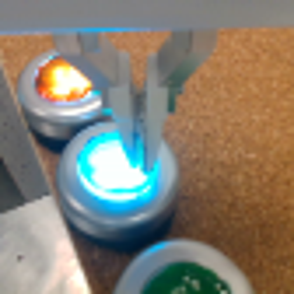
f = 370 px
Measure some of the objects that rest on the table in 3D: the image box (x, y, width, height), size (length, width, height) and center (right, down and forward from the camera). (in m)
round silver push light: [56, 122, 122, 123], [0.064, 0.057, 0.043], [-0.016, 0.024, 0.206] m

